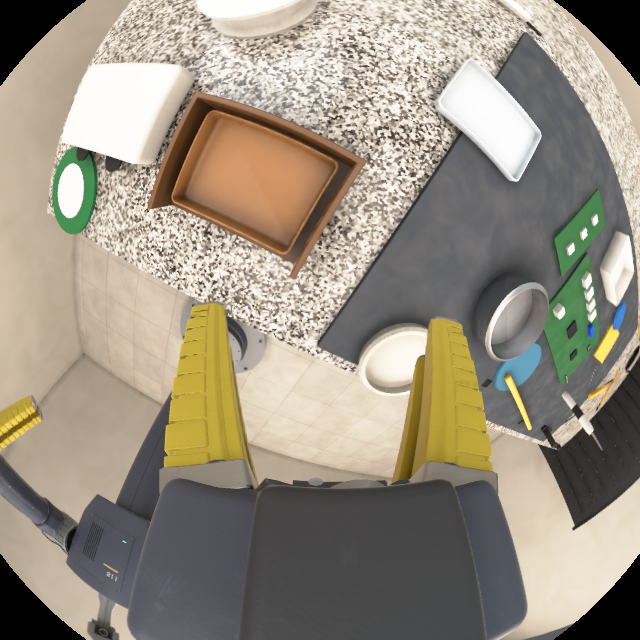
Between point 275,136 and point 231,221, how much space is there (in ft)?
0.406

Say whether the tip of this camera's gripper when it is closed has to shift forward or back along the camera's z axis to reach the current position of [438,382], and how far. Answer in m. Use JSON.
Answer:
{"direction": "back", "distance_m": 0.061}

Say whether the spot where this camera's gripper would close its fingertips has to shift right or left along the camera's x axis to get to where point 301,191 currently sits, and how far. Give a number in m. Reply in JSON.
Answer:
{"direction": "left", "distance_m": 0.028}

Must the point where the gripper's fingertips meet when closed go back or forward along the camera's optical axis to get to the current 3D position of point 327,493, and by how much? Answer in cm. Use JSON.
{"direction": "back", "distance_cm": 11.9}

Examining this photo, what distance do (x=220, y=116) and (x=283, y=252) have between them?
0.207 m

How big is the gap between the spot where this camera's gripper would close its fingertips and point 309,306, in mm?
216

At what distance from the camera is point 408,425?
0.336 ft

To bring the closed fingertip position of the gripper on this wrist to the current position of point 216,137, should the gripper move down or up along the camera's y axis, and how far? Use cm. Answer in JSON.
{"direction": "up", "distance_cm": 24.7}

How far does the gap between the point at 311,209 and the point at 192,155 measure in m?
0.173

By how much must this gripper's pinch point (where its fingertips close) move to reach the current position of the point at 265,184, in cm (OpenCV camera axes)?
(-7.3, -18.2, 11.6)

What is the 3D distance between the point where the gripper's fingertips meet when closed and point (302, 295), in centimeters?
21.1

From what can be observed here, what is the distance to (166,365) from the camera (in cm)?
147.7

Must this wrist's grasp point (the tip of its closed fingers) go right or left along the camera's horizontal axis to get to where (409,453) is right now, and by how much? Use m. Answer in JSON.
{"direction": "right", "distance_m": 0.034}

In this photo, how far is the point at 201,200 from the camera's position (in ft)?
0.880

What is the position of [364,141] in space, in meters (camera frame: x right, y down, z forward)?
(0.056, -0.225, 0.239)

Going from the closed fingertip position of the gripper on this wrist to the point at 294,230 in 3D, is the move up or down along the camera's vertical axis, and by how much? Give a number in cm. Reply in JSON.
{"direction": "up", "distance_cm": 12.7}

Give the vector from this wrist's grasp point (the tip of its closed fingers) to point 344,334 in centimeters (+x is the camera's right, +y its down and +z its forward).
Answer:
(3.3, 1.1, 22.0)

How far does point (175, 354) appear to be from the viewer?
4.656 feet

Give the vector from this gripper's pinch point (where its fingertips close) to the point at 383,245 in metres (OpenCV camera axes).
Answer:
(0.083, -0.114, 0.163)

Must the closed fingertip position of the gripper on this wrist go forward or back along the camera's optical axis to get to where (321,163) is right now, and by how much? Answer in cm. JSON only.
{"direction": "forward", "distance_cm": 10.2}
